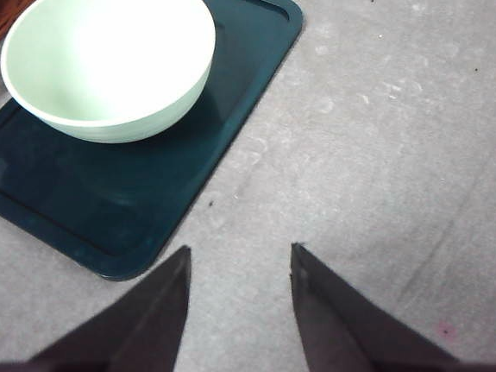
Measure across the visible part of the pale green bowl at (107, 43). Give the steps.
Physical span ≈ 12.6 cm
Edges: (0, 56), (212, 56)
Span in pixels = 212 - 0 = 212 px
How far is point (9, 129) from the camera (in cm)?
28.3
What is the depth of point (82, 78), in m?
0.285
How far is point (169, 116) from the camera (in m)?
0.233
